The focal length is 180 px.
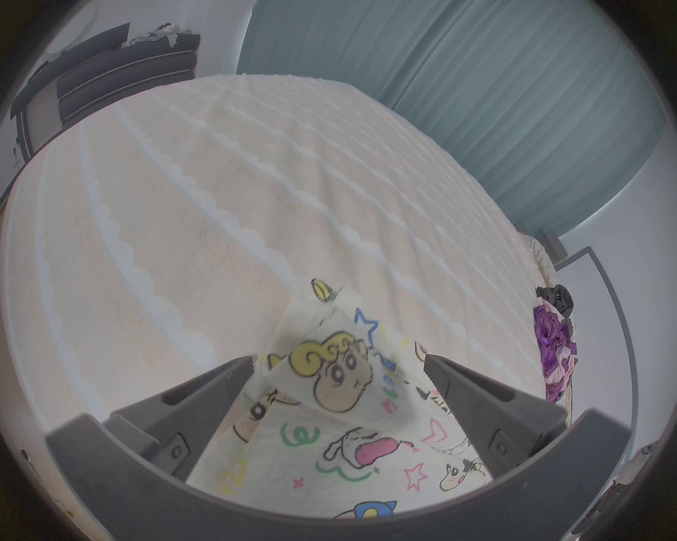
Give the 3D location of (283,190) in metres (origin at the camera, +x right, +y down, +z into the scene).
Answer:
(-0.054, -0.080, 0.167)

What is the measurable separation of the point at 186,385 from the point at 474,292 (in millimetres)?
323

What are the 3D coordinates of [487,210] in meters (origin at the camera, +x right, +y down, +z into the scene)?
(0.597, -0.242, 0.584)

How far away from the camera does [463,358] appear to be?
0.555ft

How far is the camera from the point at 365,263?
6.59 inches

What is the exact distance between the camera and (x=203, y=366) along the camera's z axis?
3.23 inches

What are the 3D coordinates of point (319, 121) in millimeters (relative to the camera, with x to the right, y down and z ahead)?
(-36, -290, 293)

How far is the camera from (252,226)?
5.36 inches

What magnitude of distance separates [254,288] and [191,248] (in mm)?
55

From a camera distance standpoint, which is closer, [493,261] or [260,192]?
[260,192]

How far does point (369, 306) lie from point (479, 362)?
0.583 feet

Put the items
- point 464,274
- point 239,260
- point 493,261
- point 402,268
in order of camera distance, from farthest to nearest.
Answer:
1. point 493,261
2. point 464,274
3. point 402,268
4. point 239,260

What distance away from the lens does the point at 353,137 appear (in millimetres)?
312

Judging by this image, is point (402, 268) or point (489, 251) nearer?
point (402, 268)

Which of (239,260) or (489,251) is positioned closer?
(239,260)

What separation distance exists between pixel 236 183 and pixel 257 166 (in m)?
0.037

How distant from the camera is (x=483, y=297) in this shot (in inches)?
9.71

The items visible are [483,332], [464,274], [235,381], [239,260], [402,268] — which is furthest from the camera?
[464,274]

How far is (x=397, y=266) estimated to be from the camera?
0.608ft

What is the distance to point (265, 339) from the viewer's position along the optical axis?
0.105 meters

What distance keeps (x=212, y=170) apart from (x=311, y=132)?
0.189 m

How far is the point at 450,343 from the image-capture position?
16.9cm

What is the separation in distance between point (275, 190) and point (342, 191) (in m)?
0.079
